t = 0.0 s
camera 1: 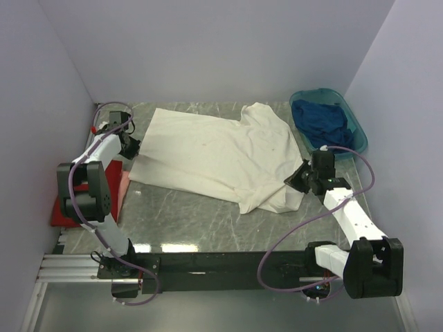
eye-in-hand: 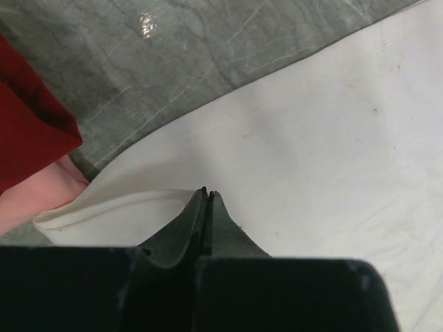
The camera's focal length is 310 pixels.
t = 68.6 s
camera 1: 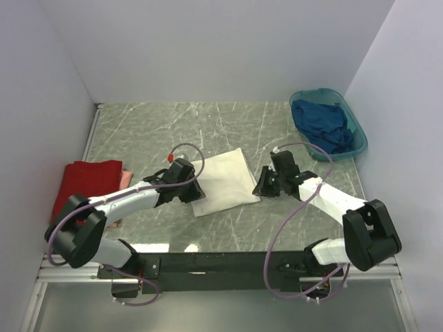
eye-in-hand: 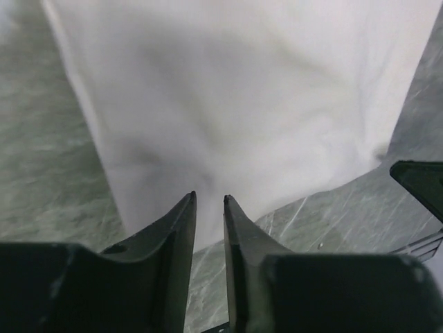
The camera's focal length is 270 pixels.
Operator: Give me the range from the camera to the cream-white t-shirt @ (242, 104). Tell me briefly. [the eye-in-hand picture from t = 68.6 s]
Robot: About 17 centimetres from the camera.
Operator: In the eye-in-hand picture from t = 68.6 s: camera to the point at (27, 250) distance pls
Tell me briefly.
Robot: Roughly 3 centimetres.
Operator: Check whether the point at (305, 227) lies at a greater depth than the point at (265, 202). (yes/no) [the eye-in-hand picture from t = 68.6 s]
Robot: Yes.
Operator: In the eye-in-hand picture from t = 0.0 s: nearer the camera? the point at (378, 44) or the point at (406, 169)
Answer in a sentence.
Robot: The nearer one is the point at (378, 44).
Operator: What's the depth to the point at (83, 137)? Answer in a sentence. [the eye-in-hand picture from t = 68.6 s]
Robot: Its depth is about 14 centimetres.
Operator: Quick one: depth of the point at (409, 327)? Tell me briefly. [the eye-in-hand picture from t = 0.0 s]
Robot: 40 centimetres.
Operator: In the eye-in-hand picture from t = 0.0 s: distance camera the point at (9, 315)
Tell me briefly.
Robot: Roughly 3 centimetres.
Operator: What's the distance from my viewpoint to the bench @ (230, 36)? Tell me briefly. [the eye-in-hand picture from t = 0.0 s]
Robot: Approximately 18 centimetres.
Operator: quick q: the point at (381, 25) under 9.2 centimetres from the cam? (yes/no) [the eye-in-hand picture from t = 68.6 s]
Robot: No.
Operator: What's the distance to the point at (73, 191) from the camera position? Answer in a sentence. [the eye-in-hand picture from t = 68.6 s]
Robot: I'd say 15 centimetres.
